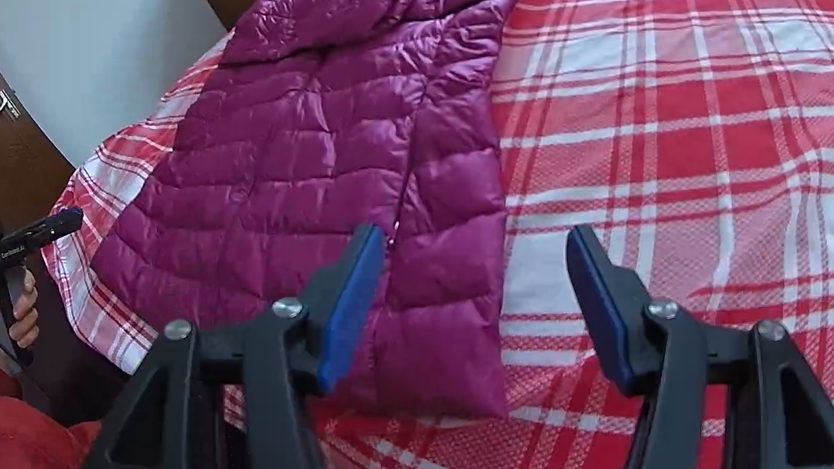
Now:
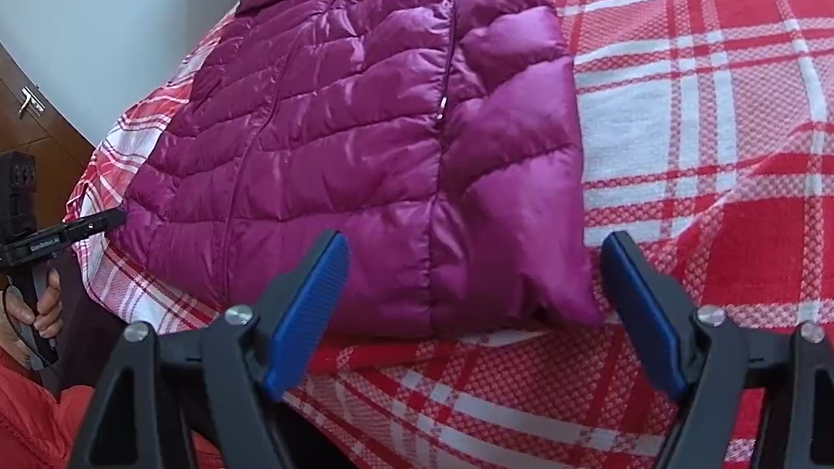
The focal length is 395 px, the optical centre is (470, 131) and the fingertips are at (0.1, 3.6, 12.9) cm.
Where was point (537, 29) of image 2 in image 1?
[480, 178]
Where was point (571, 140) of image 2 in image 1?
[495, 290]
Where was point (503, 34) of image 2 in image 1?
[450, 178]
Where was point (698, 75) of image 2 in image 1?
[627, 227]
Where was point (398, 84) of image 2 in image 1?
[361, 202]
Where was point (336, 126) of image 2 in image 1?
[308, 227]
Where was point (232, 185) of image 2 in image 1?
[217, 255]
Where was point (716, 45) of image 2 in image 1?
[650, 196]
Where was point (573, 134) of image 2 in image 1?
[496, 285]
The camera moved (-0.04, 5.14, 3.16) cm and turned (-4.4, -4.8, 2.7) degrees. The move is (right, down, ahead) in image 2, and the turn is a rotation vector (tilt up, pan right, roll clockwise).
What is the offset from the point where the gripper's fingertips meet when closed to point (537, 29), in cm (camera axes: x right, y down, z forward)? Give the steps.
In image 1: (480, 178)
Lens distortion: small
Corrected for the turn = (480, 178) rotated by (4.4, 4.8, -2.7) degrees = (515, 146)
Shift in y = 146 − 29 = 117 px
Pixels from centre = 146 − 131 = 15 px
Depth = (focal length × move down − pixels from centre × move ahead) ÷ shift = (395 × 5.14 − 15 × 3.16) ÷ 117 = (2030.3 − 47.4) ÷ 117 = 1982.9 ÷ 117 = 16.9 cm
Right of the camera ≈ 3.0 cm
Down from the camera ≈ -4.5 cm
Offset = (right, down, depth) − fingertips = (3.0, -4.5, 16.9) − (0.1, 3.6, 12.9) = (2.9, -8.1, 4.0) cm
Would the fingertips close on that exact spot? no
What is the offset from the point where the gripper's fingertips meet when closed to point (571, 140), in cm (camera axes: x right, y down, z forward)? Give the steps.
In image 1: (495, 290)
Lens distortion: too large to triangulate
Depth by eye ≈ 13.6 cm
Right of the camera = (x − centre x) × depth ÷ focal length = (571 − 470) × 13.6 ÷ 395 = 3.5 cm
Down from the camera = (y − centre y) × depth ÷ focal length = (140 − 131) × 13.6 ÷ 395 = 0.3 cm
Offset = (right, down, depth) − fingertips = (3.5, 0.3, 13.6) − (0.1, 3.6, 12.9) = (3.4, -3.3, 0.7) cm
Would the fingertips close on that exact spot? no
